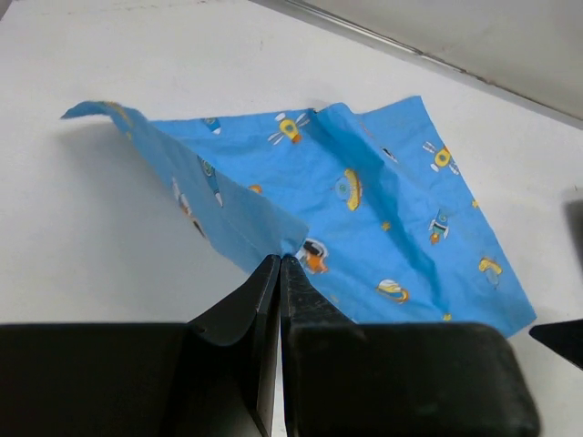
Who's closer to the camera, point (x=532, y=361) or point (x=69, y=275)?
point (x=69, y=275)
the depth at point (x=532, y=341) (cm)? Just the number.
47
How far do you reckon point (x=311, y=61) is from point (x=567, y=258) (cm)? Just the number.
48
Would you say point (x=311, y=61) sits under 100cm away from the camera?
Yes.
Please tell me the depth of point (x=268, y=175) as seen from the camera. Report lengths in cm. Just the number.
44
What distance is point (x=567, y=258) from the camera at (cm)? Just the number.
53
